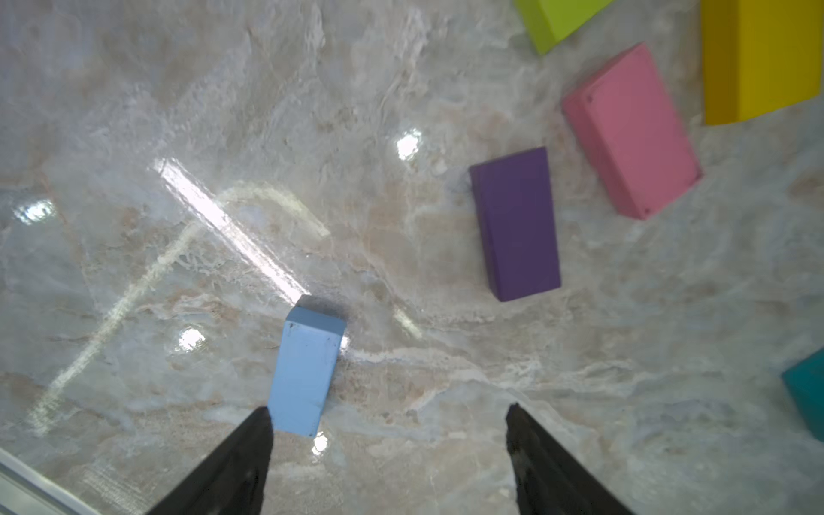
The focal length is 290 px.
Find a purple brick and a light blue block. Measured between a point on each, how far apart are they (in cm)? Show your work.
Purple brick: at (510, 181), depth ≈ 12.6 cm
Light blue block: at (313, 331), depth ≈ 14.2 cm
Offset across the image ≈ 11.1 cm
Depth offset = 14.2 - 12.6 = 1.6 cm
Total distance = √(offset across the image² + depth offset²) = √(11.1² + 1.6²) = 11.2 cm
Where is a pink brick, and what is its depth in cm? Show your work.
Location: (622, 115)
Opposite edges: (601, 70), (667, 204)
Size in pixels = √((667 - 601)² + (204 - 70)²) = 149 px
Real size ≈ 6.3 cm
Depth = focal length · real size / size in pixels = 290 · 6.3 / 149 = 12.3 cm
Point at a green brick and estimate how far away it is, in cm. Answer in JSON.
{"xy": [553, 18], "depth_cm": 11.0}
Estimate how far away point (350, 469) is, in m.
0.182
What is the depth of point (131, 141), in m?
0.132
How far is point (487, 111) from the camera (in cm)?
13.2
